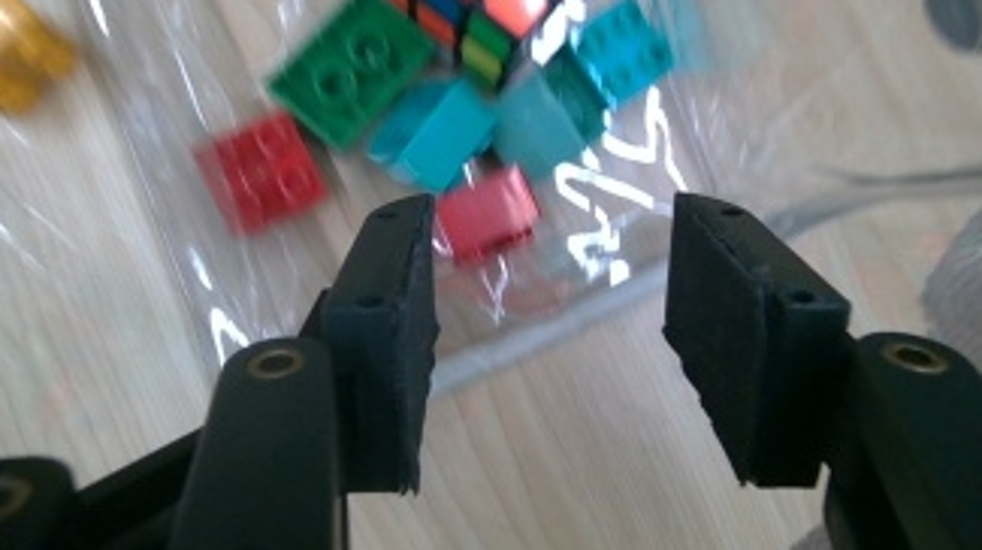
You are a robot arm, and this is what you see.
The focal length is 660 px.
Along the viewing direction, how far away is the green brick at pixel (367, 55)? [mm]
215 millimetres
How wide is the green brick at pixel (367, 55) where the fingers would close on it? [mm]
31 millimetres
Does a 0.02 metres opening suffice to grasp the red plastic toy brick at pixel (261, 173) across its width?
no
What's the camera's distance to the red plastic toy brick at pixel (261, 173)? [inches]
8.1 inches
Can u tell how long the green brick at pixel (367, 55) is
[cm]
4.8 centimetres
